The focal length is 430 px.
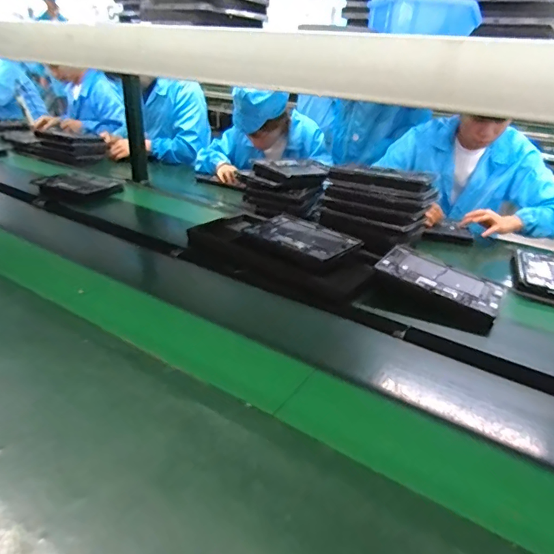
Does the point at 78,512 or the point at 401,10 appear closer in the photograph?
the point at 78,512

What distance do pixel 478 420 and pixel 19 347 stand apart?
717 millimetres

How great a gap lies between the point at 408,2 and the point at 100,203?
1176mm

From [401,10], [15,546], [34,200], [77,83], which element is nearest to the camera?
[15,546]

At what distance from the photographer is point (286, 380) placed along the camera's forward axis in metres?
0.668

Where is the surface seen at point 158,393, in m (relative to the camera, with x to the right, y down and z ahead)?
(-0.169, 0.167, 0.610)

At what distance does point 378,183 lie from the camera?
109.4 cm

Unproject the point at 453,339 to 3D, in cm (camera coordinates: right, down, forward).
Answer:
(32.4, 11.5, 78.2)

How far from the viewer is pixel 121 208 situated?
4.885 ft

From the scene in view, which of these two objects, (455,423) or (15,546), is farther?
(455,423)

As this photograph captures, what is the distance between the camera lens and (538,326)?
882mm

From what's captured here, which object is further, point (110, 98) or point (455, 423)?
point (110, 98)

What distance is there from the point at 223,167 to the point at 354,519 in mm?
1391

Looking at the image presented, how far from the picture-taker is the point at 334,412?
62.1cm

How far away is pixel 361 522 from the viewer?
45.0 centimetres

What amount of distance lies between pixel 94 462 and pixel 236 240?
2.063 feet

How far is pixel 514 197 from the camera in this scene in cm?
137.0

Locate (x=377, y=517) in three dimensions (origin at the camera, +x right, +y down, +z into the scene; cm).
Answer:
(10.8, 25.7, 45.3)

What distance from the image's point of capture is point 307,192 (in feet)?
4.234

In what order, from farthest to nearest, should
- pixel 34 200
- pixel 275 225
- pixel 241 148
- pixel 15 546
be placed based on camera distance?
pixel 241 148
pixel 34 200
pixel 275 225
pixel 15 546

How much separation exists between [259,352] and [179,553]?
12.60 inches

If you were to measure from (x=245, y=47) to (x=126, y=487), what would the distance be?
485 mm

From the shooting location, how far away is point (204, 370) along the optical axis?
2.237 feet
